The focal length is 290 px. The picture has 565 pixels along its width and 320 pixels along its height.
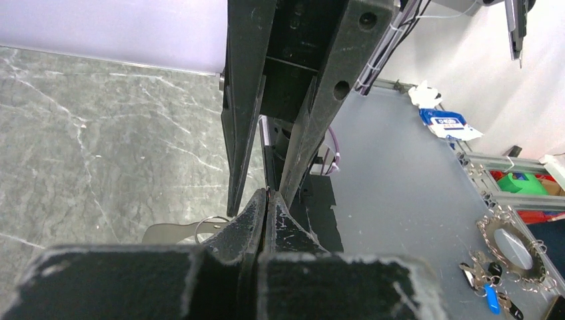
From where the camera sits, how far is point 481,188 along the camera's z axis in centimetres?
67.6

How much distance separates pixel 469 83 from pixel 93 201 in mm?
1357

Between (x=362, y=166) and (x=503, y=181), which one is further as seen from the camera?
(x=503, y=181)

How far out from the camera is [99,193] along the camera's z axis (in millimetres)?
429

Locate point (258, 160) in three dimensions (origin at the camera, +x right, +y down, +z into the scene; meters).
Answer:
(-0.045, -0.003, 0.552)

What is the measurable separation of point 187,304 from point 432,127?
2.766 ft

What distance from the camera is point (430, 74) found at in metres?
1.078

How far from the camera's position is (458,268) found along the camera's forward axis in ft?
1.681

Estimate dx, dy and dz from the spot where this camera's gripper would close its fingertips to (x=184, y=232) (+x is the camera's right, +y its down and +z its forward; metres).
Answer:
(-0.139, 0.087, 0.277)

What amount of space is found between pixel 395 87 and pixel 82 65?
804 millimetres

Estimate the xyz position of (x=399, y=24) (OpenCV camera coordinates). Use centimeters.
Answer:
(27.1, -31.6, 65.7)

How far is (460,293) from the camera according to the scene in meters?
0.482

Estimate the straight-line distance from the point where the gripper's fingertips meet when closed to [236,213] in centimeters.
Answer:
2.5

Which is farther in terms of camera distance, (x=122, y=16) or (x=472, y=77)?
(x=472, y=77)

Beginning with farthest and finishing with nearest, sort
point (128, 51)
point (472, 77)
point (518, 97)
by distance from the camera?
point (518, 97)
point (472, 77)
point (128, 51)

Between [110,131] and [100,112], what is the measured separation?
53 millimetres

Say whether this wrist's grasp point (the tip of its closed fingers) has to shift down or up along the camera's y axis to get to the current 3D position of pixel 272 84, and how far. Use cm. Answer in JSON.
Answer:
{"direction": "up", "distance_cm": 6.3}

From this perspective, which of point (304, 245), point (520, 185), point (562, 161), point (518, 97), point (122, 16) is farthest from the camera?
point (518, 97)

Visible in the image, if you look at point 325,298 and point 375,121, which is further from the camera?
point 375,121

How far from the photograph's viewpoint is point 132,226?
412 millimetres

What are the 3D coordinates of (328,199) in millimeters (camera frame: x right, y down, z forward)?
(85, 68, 531)

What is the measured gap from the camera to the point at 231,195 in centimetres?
15.2

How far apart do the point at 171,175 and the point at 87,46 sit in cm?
40.7

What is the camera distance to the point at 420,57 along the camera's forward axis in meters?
1.003

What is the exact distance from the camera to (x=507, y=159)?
0.742 metres

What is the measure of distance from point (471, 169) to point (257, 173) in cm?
54.4

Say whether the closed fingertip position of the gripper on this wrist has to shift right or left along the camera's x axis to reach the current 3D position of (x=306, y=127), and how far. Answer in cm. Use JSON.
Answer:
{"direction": "right", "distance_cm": 1.9}
